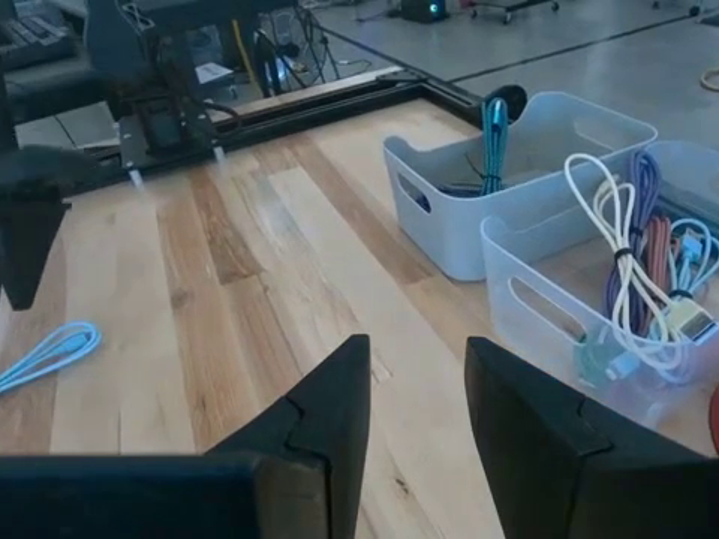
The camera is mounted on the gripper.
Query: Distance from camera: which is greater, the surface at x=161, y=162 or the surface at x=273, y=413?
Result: surface at x=161, y=162
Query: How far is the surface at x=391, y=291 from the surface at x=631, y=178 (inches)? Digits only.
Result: 7.4
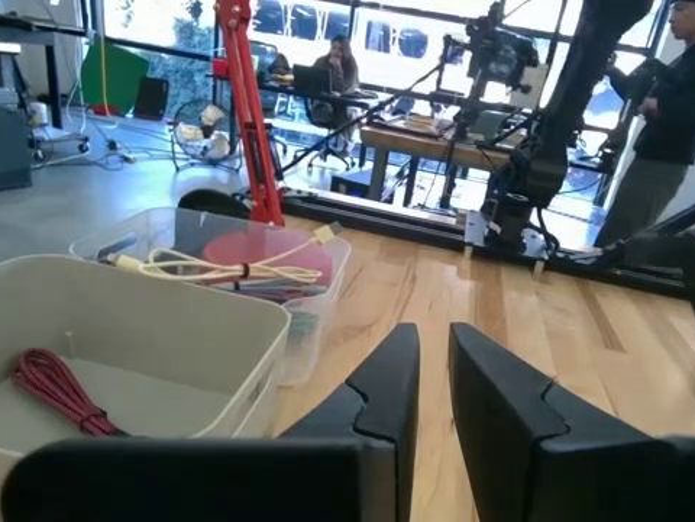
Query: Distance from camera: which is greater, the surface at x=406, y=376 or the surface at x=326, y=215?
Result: surface at x=326, y=215
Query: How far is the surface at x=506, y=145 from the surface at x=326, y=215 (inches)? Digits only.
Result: 60.2
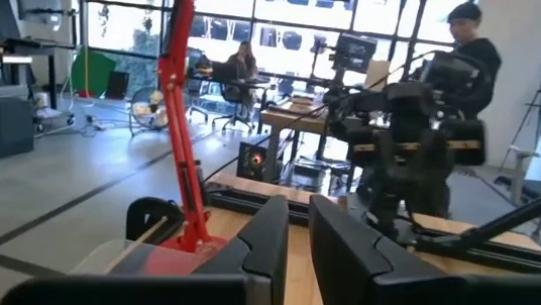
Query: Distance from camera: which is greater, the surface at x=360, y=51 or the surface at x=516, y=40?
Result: surface at x=516, y=40
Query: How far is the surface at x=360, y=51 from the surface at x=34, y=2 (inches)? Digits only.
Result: 128.8
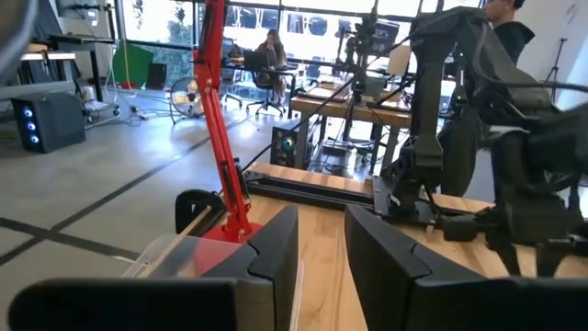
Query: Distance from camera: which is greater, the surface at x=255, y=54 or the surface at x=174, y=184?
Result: surface at x=255, y=54
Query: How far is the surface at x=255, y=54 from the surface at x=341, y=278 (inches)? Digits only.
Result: 139.5
